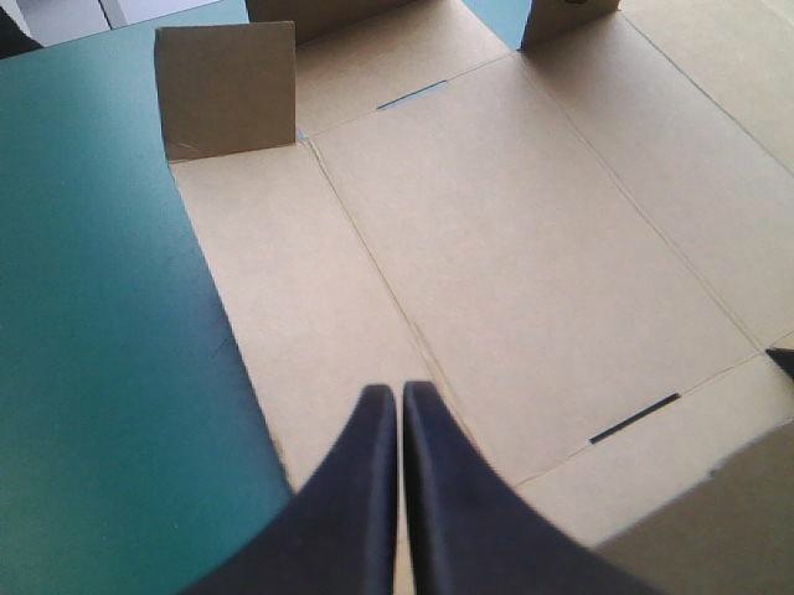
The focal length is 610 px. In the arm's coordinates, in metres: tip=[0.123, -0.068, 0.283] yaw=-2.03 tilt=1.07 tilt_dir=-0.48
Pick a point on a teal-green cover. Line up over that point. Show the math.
Teal-green cover: pixel (142, 471)
Where the gripper would land: below the picture
Offset right in the picture ≈ -0.138 m
Offset up in the picture ≈ 0.088 m
Picture right, in the arm's axes = (cos(yaw), sin(yaw)) = (cos(-2.03), sin(-2.03)) = (-0.443, -0.896)
Picture up, in the arm's axes = (-sin(yaw), cos(yaw)) = (0.896, -0.443)
Move = offset right × picture right + offset up × picture up = -0.138 × (-0.443, -0.896) + 0.088 × (0.896, -0.443) = (0.140, 0.085) m
Target = tip + move = (0.123, -0.068) + (0.140, 0.085) = (0.263, 0.017) m
Length of the move = √(0.140² + 0.085²) = 0.164 m
Lined up already (within 0.02 m)? 0.164 ≥ 0.02, so no
